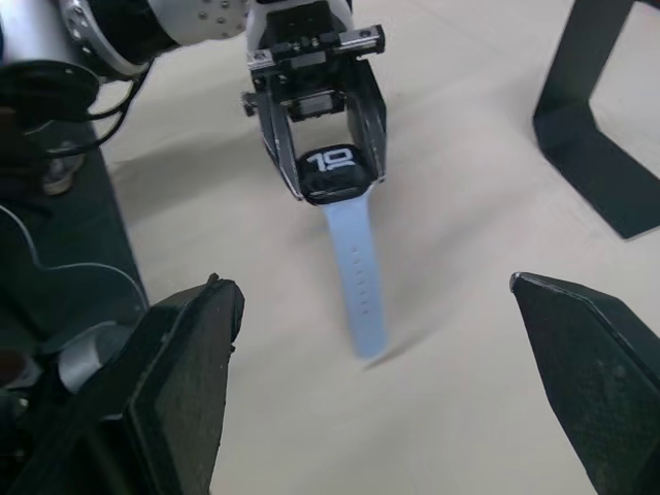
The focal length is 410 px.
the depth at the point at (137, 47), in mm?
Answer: 264 mm
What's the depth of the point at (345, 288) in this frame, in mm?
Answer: 221 mm
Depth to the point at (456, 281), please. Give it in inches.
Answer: 10.7 in
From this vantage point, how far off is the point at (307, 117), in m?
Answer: 0.238 m
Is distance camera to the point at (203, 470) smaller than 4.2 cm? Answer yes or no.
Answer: no
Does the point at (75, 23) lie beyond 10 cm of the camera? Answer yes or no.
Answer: yes
